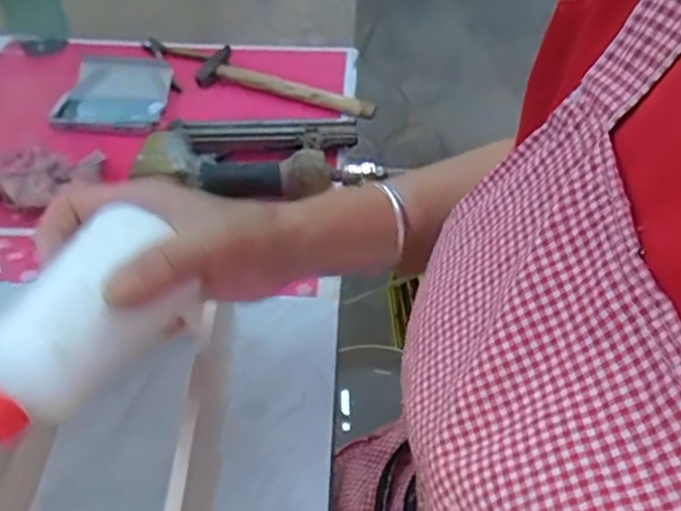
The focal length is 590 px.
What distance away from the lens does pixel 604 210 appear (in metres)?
0.203

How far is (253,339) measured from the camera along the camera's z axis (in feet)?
1.588

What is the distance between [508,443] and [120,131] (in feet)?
2.174

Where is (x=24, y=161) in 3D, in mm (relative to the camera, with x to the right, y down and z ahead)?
(-328, -97, 610)

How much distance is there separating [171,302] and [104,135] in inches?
20.67

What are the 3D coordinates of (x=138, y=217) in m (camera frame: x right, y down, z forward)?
(-0.099, -0.019, 0.288)

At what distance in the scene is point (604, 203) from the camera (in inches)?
8.00

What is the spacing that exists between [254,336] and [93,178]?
306 millimetres

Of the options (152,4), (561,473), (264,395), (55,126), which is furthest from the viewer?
(152,4)

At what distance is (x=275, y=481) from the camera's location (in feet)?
1.297

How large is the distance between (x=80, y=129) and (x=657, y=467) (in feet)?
2.397

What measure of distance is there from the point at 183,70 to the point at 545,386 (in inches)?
29.00

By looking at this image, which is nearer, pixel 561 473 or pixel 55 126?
pixel 561 473

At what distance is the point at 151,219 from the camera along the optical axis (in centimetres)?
28.6

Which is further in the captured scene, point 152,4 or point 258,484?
point 152,4

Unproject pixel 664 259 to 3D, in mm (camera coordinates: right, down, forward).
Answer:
(95, 1, 175)

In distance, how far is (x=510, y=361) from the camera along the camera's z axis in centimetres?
21.0

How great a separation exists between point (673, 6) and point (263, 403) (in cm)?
35.1

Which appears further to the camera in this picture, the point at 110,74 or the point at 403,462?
the point at 110,74

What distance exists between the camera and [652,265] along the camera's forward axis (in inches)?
7.05

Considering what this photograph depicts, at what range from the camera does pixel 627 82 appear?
0.217 m

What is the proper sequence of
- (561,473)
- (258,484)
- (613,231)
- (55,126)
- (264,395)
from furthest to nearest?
(55,126) > (264,395) > (258,484) > (613,231) > (561,473)

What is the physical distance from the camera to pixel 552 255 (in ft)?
0.699
